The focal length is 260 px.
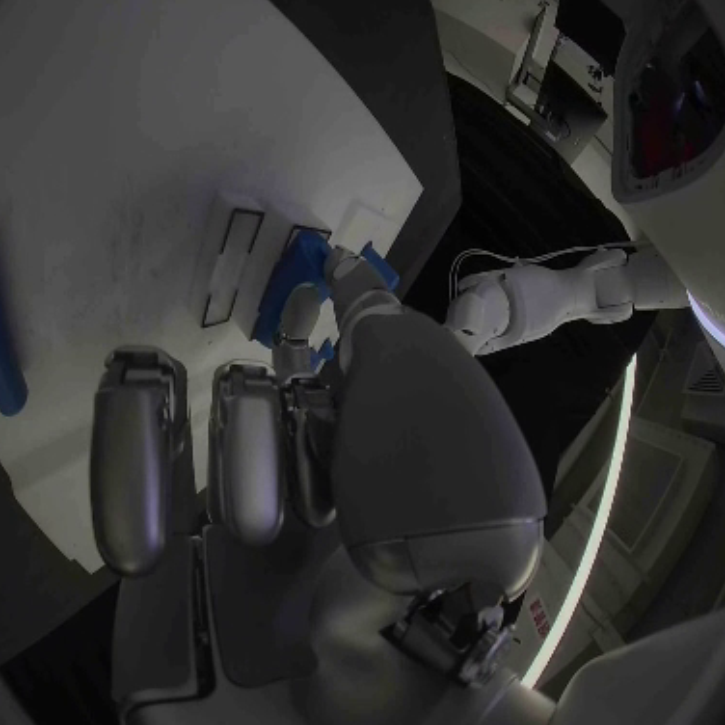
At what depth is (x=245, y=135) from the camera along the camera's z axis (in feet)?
0.279

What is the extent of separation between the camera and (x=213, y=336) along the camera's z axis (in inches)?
5.61

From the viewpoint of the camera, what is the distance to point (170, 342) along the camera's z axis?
11.3cm

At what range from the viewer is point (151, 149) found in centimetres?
5.6

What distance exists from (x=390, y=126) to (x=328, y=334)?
0.208 meters

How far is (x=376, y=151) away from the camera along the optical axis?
0.177 meters

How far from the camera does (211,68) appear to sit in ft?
0.182

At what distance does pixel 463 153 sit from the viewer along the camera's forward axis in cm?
108.2

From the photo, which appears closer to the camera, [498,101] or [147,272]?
[147,272]

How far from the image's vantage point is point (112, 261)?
0.210 ft

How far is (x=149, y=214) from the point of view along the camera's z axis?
6.9 cm

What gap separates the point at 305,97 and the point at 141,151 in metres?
0.078

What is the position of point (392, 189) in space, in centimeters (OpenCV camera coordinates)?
(3.3, -13.9, 24.2)

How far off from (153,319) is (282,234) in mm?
79

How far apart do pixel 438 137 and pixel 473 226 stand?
3.507 ft

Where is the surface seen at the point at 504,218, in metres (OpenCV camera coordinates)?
(0.720, -0.556, 1.123)

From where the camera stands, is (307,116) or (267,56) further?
(307,116)

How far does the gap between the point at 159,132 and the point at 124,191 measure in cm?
2.0

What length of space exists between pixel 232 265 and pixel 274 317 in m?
0.039

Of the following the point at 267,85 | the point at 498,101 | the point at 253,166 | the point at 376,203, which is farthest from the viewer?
the point at 498,101

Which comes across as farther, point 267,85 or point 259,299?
point 259,299

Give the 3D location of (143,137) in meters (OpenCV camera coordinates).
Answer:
(-0.069, -0.057, 0.051)

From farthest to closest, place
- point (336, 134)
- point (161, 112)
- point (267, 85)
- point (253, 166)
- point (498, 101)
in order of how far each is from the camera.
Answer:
point (498, 101)
point (336, 134)
point (253, 166)
point (267, 85)
point (161, 112)
